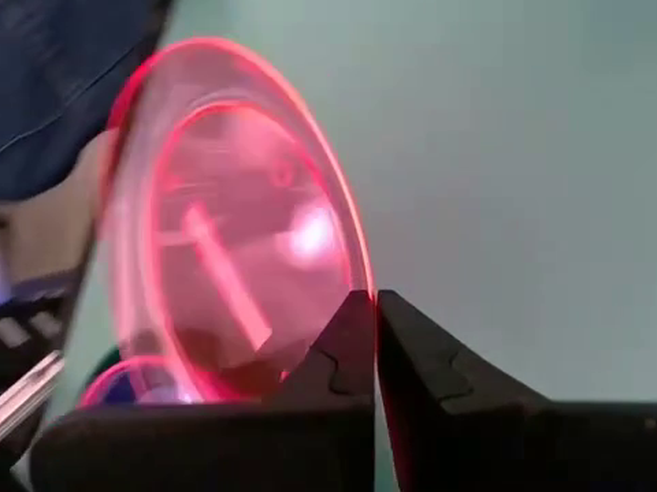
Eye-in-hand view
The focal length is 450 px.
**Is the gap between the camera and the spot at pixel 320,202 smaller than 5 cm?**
no

